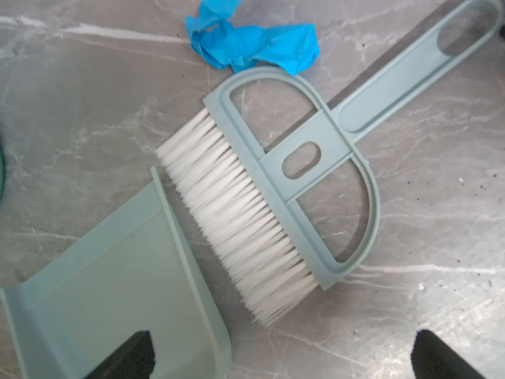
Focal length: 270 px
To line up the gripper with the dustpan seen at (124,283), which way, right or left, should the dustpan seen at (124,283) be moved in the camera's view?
right

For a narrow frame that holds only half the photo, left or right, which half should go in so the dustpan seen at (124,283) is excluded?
right

